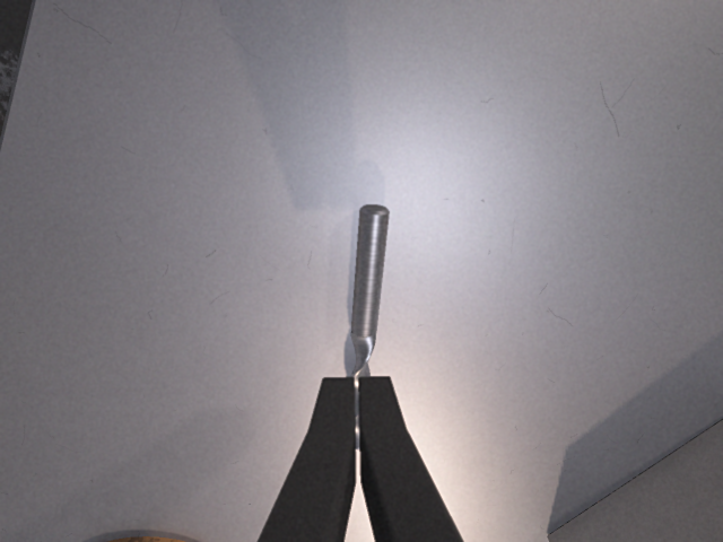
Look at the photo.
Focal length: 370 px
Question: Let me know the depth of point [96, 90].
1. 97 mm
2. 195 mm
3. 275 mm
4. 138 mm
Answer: 1. 97 mm

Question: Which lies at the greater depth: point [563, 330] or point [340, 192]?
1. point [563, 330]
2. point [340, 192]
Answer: 1. point [563, 330]

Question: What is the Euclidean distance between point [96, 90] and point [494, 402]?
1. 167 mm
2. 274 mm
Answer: 1. 167 mm

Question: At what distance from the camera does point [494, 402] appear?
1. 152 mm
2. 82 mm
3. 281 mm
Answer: 1. 152 mm

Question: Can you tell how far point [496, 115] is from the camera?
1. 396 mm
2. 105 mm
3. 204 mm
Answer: 2. 105 mm

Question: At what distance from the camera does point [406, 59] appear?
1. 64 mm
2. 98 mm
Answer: 2. 98 mm

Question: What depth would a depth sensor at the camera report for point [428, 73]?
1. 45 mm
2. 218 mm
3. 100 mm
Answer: 3. 100 mm

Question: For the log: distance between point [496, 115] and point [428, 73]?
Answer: 22 mm

